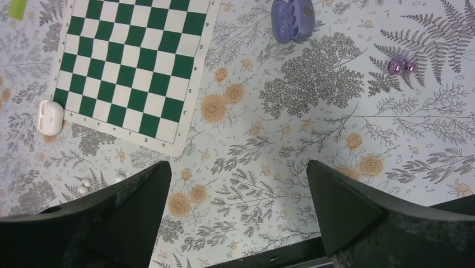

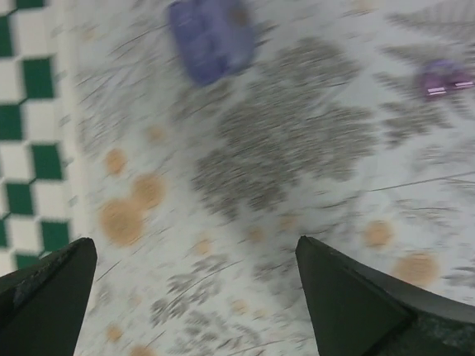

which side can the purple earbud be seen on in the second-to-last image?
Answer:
Right.
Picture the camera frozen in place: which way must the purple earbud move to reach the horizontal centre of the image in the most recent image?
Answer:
Left.
